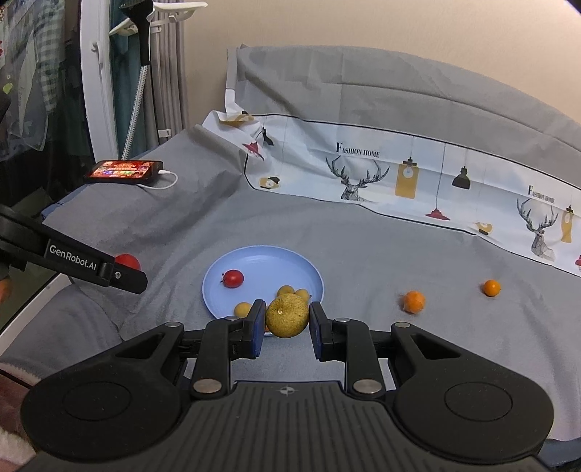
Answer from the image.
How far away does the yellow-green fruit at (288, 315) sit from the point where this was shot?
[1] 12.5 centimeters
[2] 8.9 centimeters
1
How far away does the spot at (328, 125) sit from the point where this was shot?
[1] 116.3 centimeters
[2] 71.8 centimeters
2
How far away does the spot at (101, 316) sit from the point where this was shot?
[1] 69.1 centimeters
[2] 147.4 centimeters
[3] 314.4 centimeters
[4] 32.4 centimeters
4
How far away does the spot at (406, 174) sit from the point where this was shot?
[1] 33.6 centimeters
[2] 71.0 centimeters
2
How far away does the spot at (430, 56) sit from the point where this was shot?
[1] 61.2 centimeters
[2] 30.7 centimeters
1
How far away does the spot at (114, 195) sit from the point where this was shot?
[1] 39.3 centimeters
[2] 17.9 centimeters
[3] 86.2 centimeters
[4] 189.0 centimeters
1
